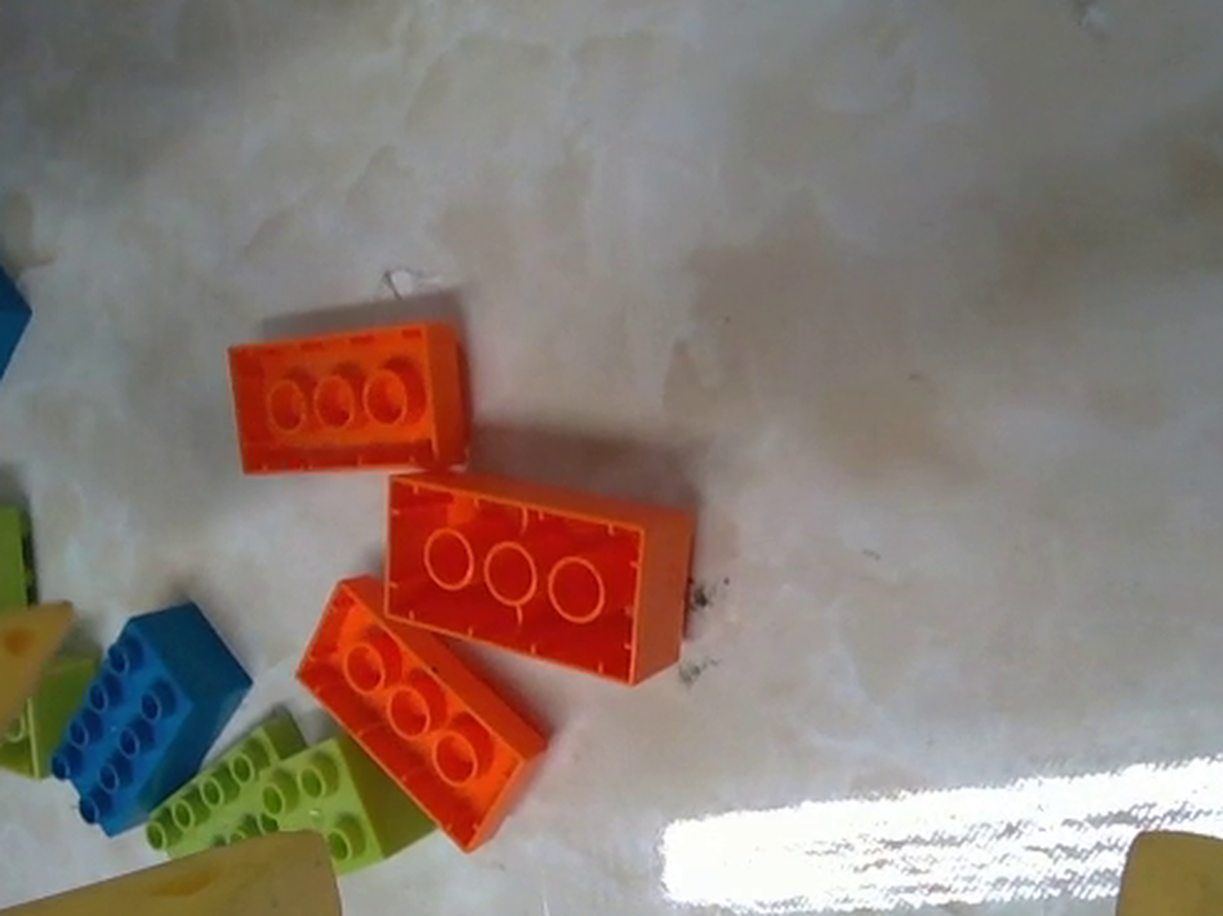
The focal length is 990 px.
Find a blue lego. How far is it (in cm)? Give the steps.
Position in the image: (168, 687)
Edge pixels: (93, 684), (205, 753)
Apparent size = √((205 - 93)² + (753 - 684)²) = 132 px
True size ≈ 3.5 cm
Depth = focal length × true size / apparent size = 990 × 3.5 / 132 = 26.2 cm
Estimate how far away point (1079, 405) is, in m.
0.166
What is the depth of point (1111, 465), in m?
0.165
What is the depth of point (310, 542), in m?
0.253
